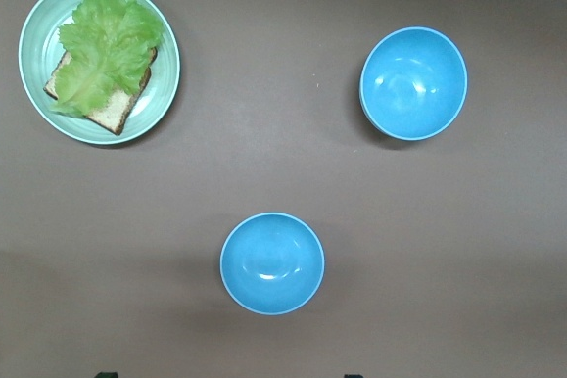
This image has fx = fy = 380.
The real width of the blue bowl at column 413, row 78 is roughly 13.0 centimetres.
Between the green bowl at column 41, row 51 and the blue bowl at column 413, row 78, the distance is 48.6 centimetres.
